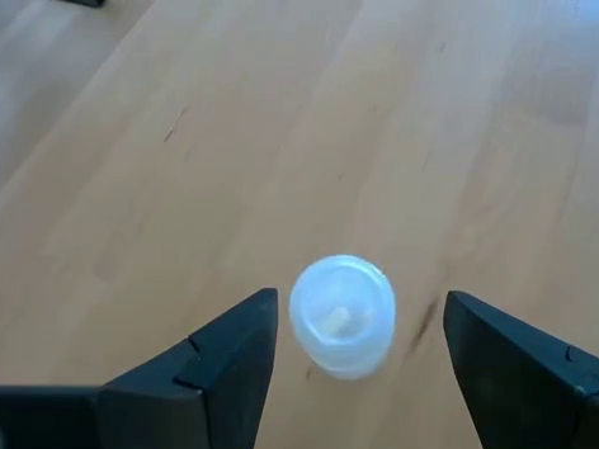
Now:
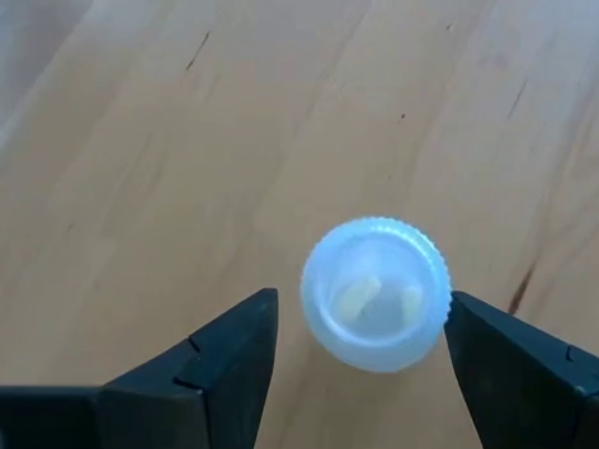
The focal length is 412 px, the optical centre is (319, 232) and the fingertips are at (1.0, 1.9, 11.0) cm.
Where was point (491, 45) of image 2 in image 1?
[405, 123]
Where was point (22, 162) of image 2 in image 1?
[19, 219]
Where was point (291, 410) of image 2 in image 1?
[269, 415]
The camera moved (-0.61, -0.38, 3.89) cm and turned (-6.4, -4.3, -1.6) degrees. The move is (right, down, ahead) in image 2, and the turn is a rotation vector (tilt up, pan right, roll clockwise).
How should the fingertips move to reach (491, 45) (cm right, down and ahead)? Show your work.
In image 1: (405, 123)
Lens distortion: small
With the camera's turn undone = (405, 123) rotated by (6.4, 4.3, 1.6) degrees = (446, 72)
Parallax in x = 446 - 491 = -45 px
Pixels from centre = 446 - 319 = 127 px
Depth = (focal length * move right - pixels from centre * move ahead) / parallax = (412 * (-0.61) - 127 * 3.89) / (-45) = (-251.32 - 494.03) / (-45) = -745.35 / (-45) = 16.6 cm
Right of the camera = (x - centre x) * depth / focal length = (491 - 319) * 16.6 / 412 = 6.9 cm
Down from the camera = (y - centre y) * depth / focal length = (45 - 232) * 16.6 / 412 = -7.5 cm
From the fingertips = (right, down, depth) - fingertips = (6.9, -7.5, 16.6) - (1.0, 1.9, 11.0) = (5.9, -9.4, 5.6) cm
If I closed now, would that point be between the fingertips? no
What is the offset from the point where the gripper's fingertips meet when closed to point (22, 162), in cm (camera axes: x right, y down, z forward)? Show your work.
In image 1: (19, 219)
Lens distortion: small
With the camera's turn undone = (19, 219) rotated by (6.4, 4.3, 1.6) degrees = (62, 167)
Parallax in x = 62 - 22 = 40 px
Pixels from centre = 62 - 319 = -257 px
Depth = (focal length * move right - pixels from centre * move ahead) / parallax = (412 * (-0.61) - (-257) * 3.89) / 40 = (-251.32 - (-999.73)) / 40 = 748.41 / 40 = 18.7 cm
Right of the camera ≈ -13.7 cm
Down from the camera ≈ -3.2 cm
From the fingertips = (right, down, depth) - fingertips = (-13.7, -3.2, 18.7) - (1.0, 1.9, 11.0) = (-14.7, -5.1, 7.7) cm
If I closed now, would that point be between the fingertips? no
